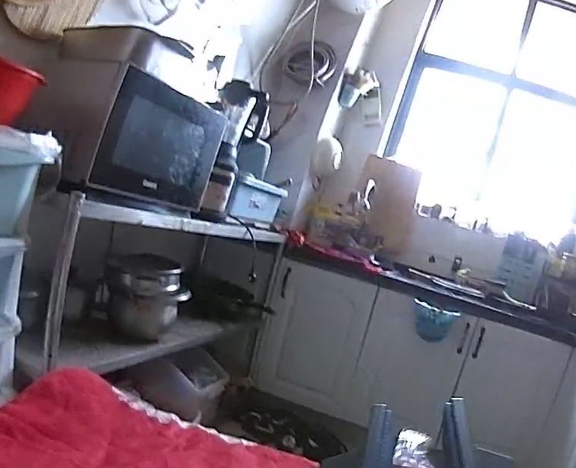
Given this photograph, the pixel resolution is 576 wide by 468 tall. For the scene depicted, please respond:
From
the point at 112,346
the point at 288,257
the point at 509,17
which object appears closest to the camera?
the point at 112,346

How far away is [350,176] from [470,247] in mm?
723

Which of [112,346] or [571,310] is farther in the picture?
[571,310]

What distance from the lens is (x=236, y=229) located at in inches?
59.26

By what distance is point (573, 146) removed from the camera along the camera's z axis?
2176mm

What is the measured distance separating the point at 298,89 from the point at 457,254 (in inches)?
45.05

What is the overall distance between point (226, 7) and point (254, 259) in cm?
103.8

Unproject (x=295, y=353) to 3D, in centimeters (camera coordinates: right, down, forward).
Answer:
(2.4, 49.5, 191.0)

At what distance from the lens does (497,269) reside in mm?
2151

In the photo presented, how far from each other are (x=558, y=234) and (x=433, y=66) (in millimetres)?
1190

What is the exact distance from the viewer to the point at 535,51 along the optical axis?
232.0 cm

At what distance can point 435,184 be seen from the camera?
7.869 ft

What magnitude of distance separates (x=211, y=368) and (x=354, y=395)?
629mm

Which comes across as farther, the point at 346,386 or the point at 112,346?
the point at 346,386

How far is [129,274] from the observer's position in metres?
1.199

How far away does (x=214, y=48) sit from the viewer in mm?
1705

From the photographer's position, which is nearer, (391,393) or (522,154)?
(391,393)

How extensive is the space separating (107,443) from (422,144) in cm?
233.4

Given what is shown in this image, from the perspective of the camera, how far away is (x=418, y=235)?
2338 mm

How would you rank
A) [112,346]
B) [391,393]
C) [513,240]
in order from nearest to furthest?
[112,346] → [391,393] → [513,240]

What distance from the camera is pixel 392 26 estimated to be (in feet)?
8.200

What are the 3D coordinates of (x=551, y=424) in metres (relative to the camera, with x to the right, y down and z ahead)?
(1.004, 0.733, 1.484)

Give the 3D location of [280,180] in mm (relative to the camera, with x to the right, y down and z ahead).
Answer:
(-41, -258, 2238)
